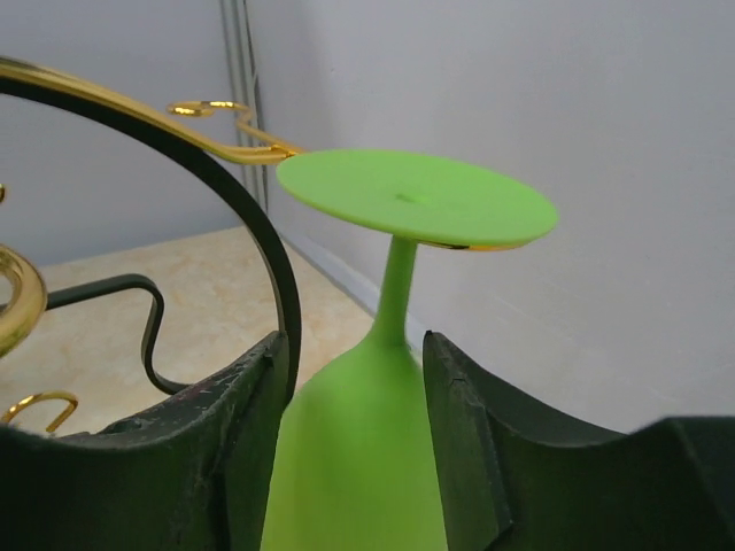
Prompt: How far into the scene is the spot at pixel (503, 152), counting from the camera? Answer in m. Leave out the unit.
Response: 0.350

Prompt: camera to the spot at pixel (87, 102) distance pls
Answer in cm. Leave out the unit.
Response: 14.9

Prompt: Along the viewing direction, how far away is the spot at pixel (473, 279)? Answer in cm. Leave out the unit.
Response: 41.6

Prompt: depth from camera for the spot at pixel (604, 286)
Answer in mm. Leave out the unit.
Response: 304

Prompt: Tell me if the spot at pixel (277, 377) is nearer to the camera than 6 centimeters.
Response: no

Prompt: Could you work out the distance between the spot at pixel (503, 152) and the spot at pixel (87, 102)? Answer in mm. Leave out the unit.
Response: 286

